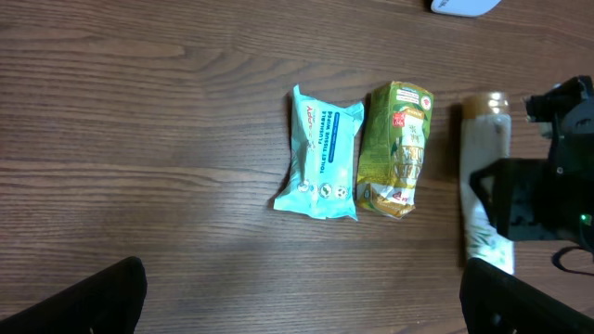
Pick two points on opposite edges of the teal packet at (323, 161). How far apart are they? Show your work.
Real size ≈ 11.0 cm
Opposite edges: (314, 217), (333, 105)
Size in pixels = √((333 − 314)² + (217 − 105)²) = 114 px
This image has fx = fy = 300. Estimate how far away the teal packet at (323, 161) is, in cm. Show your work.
Distance = focal length × real size / size in pixels = 300 × 11.0 / 114 = 28.9 cm
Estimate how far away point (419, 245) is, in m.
0.336
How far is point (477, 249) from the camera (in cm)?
33.2
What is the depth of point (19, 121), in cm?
25.9
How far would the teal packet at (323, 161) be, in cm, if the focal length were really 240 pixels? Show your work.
Distance = focal length × real size / size in pixels = 240 × 11.0 / 114 = 23.2 cm
